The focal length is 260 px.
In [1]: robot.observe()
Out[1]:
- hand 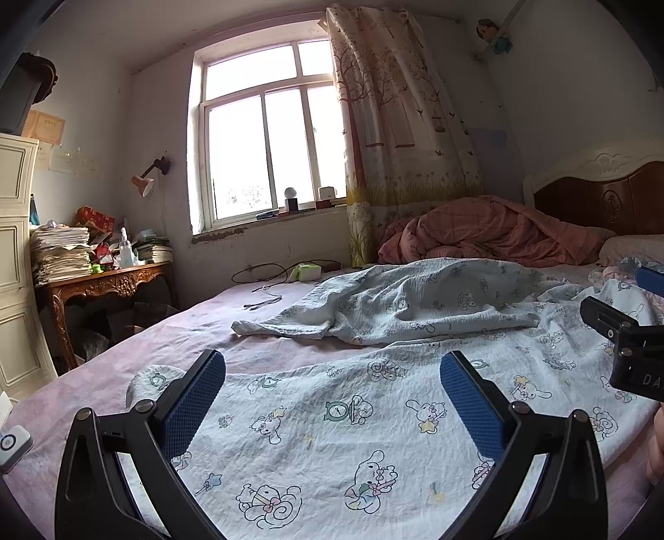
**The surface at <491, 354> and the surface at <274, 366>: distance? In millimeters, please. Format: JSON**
{"result_mm": 315}

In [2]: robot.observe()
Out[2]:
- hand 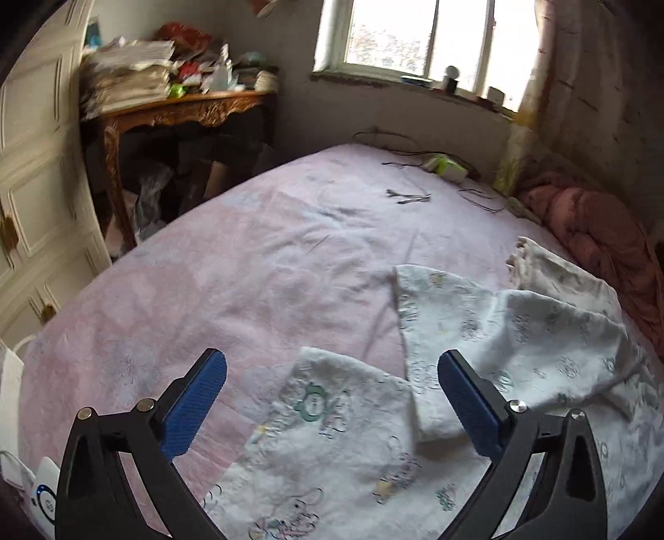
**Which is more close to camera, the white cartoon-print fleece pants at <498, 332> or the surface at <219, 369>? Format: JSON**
{"result": "surface at <219, 369>"}

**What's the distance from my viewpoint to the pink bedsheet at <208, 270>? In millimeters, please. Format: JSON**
{"result_mm": 292}

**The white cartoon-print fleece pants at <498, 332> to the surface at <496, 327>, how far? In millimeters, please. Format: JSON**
{"result_mm": 10}

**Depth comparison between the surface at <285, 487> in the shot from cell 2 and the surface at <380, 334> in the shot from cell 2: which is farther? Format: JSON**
{"result": "surface at <380, 334> in the shot from cell 2"}

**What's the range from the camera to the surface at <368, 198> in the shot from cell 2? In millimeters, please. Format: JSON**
{"result_mm": 541}

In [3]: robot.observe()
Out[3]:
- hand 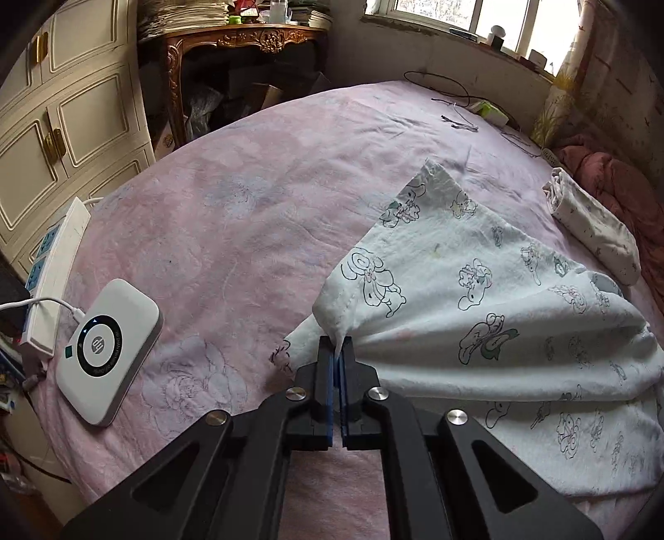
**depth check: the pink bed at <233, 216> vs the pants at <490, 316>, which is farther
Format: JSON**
{"result": "pink bed"}

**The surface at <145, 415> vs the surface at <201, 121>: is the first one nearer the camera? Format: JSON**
{"result": true}

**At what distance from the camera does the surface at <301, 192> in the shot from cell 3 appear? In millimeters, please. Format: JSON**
{"result_mm": 233}

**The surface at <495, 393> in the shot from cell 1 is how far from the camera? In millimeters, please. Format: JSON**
{"result_mm": 68}

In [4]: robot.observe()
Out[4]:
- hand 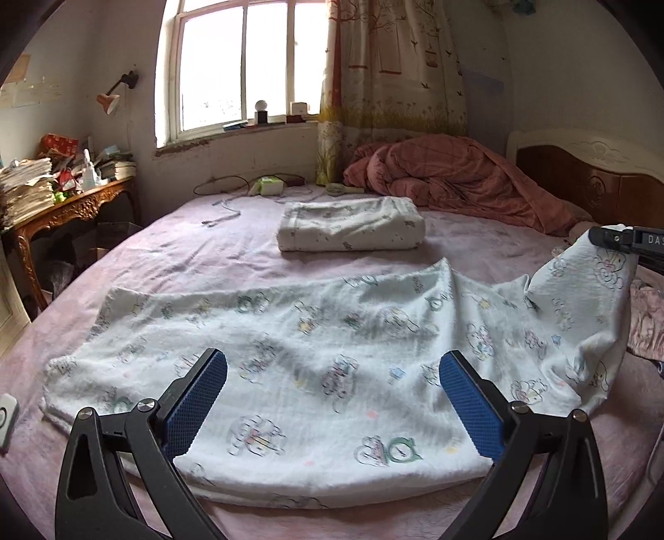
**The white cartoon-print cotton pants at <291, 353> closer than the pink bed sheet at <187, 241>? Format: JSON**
{"result": true}

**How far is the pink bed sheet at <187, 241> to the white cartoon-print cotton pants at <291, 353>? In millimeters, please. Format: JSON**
{"result_mm": 502}

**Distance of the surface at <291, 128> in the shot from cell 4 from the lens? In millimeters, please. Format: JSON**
{"result_mm": 1131}

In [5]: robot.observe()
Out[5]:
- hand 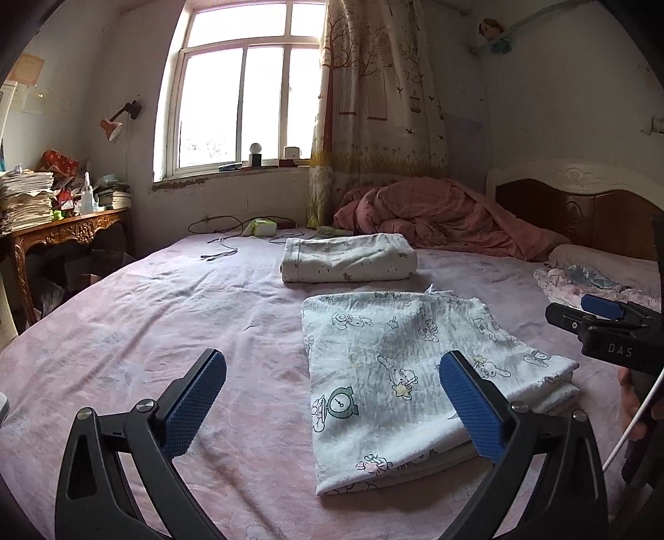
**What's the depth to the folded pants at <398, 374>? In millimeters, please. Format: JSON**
{"result_mm": 228}

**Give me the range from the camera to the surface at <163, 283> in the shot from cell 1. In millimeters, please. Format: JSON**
{"result_mm": 1287}

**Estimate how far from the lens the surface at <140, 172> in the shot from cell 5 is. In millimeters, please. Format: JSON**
{"result_mm": 1100}

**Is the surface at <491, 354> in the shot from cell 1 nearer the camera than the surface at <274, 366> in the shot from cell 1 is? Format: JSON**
{"result": true}

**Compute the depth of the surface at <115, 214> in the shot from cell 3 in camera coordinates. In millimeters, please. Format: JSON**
{"result_mm": 189}

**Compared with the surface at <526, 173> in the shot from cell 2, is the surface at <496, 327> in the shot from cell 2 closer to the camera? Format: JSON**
{"result": true}

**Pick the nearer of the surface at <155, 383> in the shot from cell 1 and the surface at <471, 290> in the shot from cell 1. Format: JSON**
{"result": "surface at <155, 383> in the shot from cell 1"}

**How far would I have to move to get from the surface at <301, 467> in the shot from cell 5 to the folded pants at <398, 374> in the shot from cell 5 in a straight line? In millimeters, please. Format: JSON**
{"result_mm": 126}

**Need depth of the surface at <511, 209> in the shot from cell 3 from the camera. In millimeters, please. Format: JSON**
{"result_mm": 302}

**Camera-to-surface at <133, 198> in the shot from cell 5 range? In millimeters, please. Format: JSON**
{"result_mm": 1130}

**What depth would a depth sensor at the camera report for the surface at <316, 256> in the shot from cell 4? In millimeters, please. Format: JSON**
{"result_mm": 511}

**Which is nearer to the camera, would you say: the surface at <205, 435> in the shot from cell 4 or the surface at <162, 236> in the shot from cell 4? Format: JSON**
{"result": "surface at <205, 435> in the shot from cell 4"}

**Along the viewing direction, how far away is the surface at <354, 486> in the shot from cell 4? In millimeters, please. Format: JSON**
{"result_mm": 125}

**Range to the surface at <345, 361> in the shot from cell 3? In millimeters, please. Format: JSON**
{"result_mm": 101}

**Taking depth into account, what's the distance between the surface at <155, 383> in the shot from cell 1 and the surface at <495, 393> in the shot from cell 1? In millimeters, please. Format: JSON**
{"result_mm": 378}

